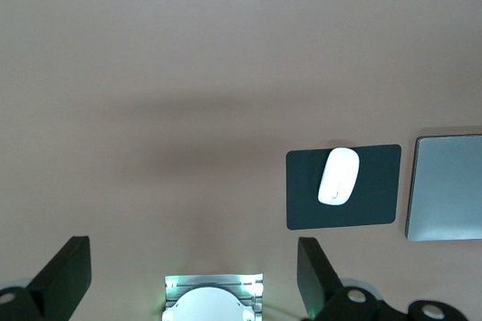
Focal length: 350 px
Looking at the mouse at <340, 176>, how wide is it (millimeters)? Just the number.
60
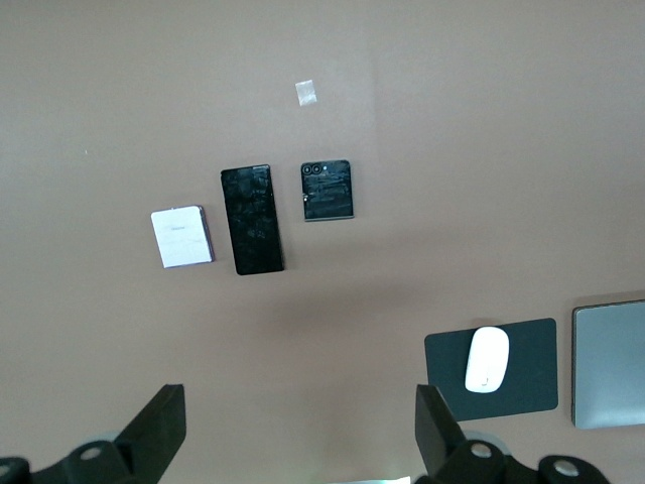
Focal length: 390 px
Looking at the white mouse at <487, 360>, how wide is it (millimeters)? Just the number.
62
